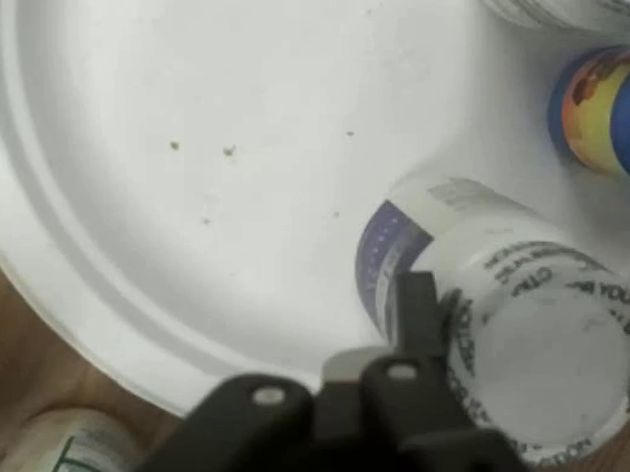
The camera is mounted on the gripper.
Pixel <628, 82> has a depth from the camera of 18.2 centimeters.
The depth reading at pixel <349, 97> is 23.4 centimeters.
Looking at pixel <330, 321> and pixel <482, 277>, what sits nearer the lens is pixel <482, 277>.
